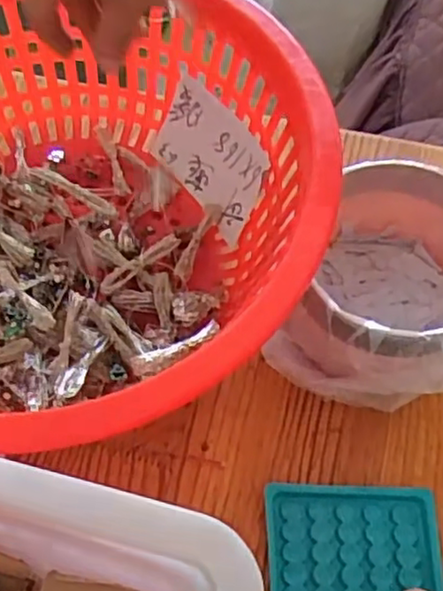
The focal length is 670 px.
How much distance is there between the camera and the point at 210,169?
0.471 m

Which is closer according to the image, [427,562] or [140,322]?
[427,562]

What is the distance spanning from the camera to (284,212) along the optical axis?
0.384 meters

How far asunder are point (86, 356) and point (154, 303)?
0.060 m

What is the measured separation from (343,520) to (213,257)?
0.191 metres

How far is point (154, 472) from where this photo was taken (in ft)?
1.305

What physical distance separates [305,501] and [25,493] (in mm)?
180

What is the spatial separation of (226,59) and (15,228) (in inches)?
6.89

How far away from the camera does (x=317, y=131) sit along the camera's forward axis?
0.375m

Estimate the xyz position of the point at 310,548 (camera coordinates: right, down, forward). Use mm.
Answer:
(49, 143, 376)

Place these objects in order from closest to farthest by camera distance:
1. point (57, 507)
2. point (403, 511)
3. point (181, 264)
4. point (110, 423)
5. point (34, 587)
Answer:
point (57, 507) < point (110, 423) < point (34, 587) < point (403, 511) < point (181, 264)

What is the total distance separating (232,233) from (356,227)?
0.081 meters

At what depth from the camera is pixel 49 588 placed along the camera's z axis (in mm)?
337

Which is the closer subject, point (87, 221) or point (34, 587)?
point (34, 587)

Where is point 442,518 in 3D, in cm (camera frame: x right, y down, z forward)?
(12.6, 12.9, 39.2)

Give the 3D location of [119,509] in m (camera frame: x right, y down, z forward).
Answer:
(-0.042, 0.088, 0.268)

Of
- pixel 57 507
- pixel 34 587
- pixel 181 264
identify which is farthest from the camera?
pixel 181 264

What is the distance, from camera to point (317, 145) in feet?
1.224

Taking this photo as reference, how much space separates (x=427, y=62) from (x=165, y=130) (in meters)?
0.383

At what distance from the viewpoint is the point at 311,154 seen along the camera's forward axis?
14.77 inches

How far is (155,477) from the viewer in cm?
39.7

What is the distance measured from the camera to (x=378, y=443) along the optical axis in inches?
16.14
